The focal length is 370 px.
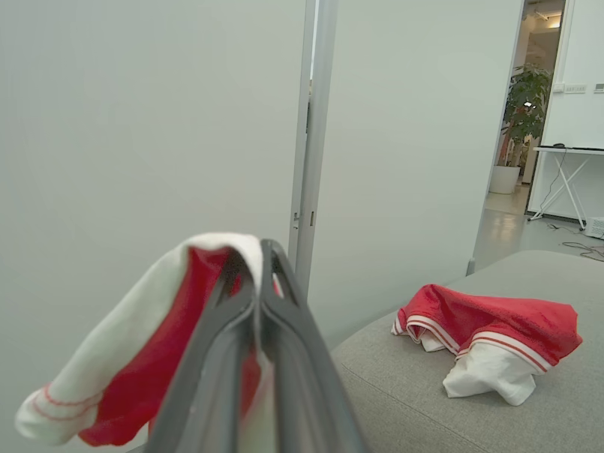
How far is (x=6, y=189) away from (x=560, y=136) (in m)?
4.569

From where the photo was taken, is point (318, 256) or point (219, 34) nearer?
point (219, 34)

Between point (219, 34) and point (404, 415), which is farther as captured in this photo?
point (219, 34)

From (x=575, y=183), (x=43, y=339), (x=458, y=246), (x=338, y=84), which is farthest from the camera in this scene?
(x=575, y=183)

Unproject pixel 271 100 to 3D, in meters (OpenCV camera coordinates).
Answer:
(-0.056, -0.240, 0.692)

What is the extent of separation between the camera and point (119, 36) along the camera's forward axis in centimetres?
46.4

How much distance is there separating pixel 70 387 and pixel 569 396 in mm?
596

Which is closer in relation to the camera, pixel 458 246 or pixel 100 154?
pixel 100 154

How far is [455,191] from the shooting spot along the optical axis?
133.6 centimetres

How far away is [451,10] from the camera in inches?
41.53

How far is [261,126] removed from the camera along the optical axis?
69.1cm

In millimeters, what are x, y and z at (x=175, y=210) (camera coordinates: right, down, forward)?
(-213, -29, 599)

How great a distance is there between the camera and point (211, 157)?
624 millimetres

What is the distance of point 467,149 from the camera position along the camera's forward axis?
1.322 m

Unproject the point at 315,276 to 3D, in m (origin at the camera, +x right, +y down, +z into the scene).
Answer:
(0.033, 0.122, 0.914)

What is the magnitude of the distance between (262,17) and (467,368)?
62.6 centimetres

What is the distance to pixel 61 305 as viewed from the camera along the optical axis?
49.2cm

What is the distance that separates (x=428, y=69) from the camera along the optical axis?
1.047 m

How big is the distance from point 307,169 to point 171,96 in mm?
356

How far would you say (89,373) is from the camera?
9.4 centimetres

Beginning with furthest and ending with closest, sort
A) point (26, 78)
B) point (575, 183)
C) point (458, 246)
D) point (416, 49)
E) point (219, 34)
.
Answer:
1. point (575, 183)
2. point (458, 246)
3. point (416, 49)
4. point (219, 34)
5. point (26, 78)

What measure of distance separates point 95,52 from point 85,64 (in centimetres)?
2.1

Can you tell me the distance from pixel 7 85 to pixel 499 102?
58.88 inches
